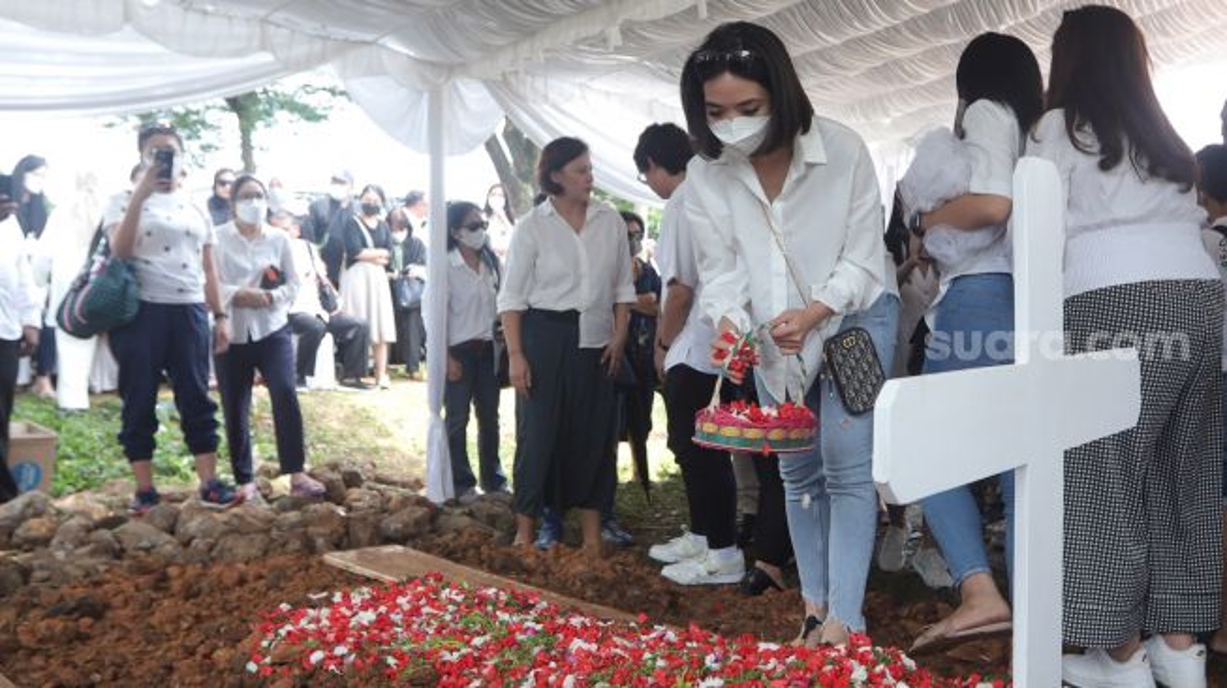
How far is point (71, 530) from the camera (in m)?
5.320
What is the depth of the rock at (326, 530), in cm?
545.7
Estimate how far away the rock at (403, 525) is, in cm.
554.7
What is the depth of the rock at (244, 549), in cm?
506.2
